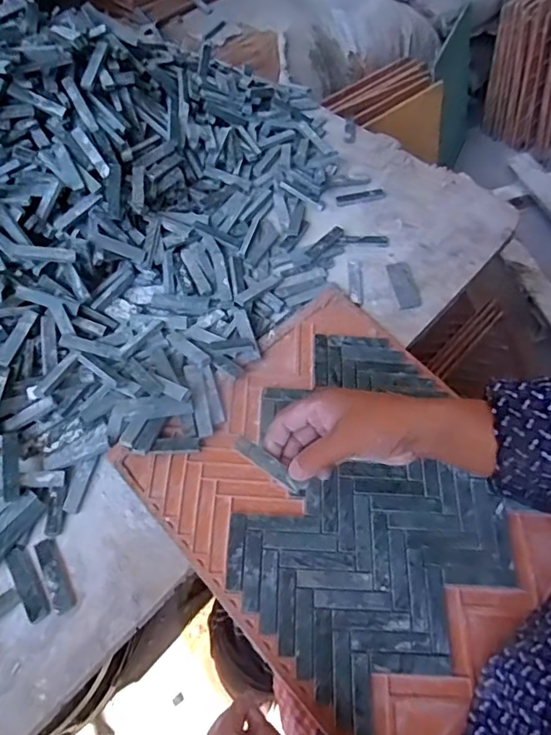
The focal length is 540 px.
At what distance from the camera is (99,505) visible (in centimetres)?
48.4

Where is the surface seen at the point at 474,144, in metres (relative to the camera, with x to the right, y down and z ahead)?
(0.525, -0.591, 1.397)

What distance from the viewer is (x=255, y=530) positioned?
467mm

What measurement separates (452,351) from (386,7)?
749 millimetres

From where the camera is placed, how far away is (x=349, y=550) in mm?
463

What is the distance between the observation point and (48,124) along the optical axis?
1.896 feet

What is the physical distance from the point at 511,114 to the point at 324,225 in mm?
1011

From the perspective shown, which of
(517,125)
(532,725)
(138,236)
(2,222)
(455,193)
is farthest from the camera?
(517,125)

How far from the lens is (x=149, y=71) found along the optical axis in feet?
2.082

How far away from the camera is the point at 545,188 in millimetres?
1217

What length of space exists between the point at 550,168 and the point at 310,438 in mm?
1211

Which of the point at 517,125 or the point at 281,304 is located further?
the point at 517,125

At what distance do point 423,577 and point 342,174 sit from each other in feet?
1.566

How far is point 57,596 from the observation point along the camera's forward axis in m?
0.442

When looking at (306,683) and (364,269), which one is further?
(364,269)

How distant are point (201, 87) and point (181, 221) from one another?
19.4 centimetres

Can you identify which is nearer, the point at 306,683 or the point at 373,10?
the point at 306,683

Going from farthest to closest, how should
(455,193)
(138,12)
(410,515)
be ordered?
(138,12) → (455,193) → (410,515)

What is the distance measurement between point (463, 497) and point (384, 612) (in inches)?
4.87

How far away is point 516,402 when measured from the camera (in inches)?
14.66

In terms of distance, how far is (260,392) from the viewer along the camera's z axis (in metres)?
0.530

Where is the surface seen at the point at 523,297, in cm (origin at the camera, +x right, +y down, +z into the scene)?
(49.0, -14.1, 105.6)

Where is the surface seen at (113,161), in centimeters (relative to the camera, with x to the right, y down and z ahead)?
(-18.0, -23.0, 58.7)
